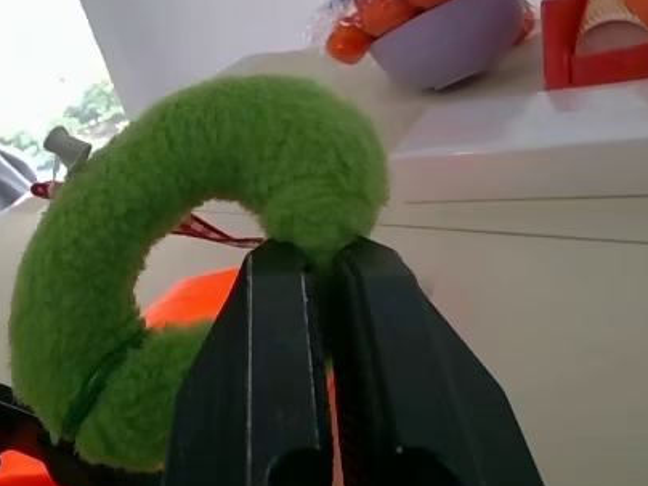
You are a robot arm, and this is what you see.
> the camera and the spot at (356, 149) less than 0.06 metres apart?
No.
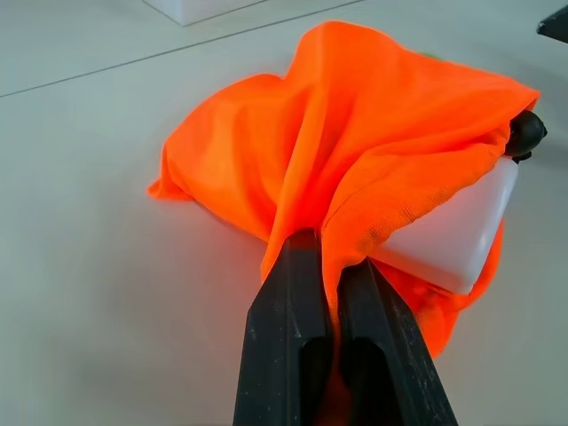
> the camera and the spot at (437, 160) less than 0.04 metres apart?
No.
